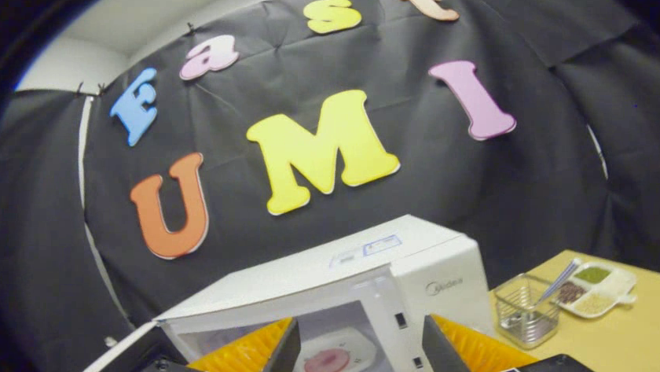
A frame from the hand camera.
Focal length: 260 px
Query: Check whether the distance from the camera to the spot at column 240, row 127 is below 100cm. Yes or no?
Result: yes
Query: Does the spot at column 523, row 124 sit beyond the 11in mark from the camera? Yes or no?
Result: yes
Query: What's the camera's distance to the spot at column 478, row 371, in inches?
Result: 2.3in
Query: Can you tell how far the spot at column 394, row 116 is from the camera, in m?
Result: 0.616m
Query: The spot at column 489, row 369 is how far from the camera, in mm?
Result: 58mm
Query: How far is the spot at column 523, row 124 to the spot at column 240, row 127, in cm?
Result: 79.6cm
